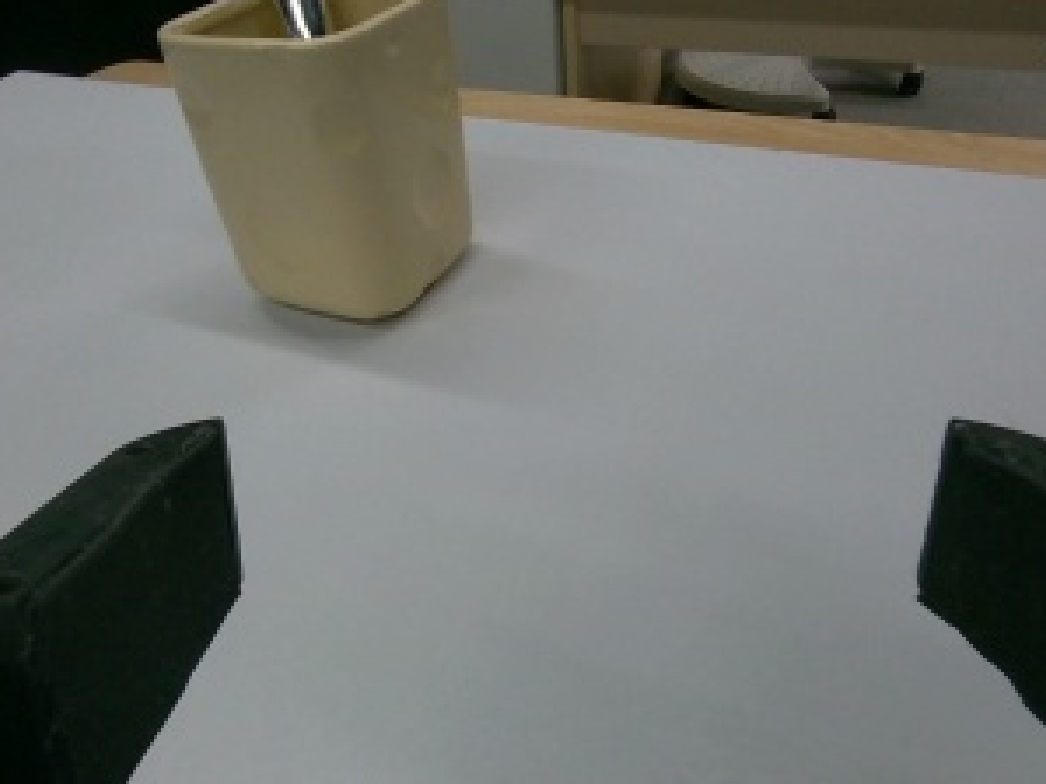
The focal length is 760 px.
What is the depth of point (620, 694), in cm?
18.1
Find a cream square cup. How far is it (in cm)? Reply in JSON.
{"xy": [323, 117], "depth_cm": 24.1}
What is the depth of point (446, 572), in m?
0.212
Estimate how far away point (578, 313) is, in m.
0.300
